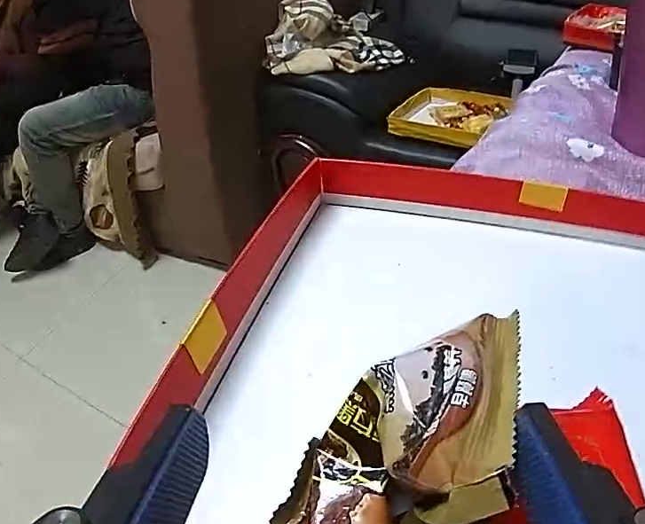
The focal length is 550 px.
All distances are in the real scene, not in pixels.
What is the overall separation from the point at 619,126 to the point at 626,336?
23.3cm

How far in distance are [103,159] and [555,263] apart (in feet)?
4.805

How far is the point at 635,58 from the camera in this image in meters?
0.332

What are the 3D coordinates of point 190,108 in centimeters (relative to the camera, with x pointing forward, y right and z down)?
(124.9, -31.9, -36.6)

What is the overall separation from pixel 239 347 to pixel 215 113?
3.717ft

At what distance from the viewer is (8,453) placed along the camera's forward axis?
1102 mm

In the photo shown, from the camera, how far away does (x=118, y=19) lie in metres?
1.361

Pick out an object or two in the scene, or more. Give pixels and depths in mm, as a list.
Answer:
- red tray (571, 212): 265 mm

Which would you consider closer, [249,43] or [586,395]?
[586,395]

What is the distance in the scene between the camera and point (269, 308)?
0.242m

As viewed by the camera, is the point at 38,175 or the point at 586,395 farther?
the point at 38,175

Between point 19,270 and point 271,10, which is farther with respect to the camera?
point 19,270

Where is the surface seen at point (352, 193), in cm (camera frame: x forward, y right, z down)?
(30.0, 1.6, -3.8)

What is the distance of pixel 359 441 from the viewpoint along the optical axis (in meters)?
0.120

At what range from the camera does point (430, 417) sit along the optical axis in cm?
11.6

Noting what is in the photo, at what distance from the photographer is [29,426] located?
116.4 cm

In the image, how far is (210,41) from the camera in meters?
1.156

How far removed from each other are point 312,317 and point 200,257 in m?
1.375
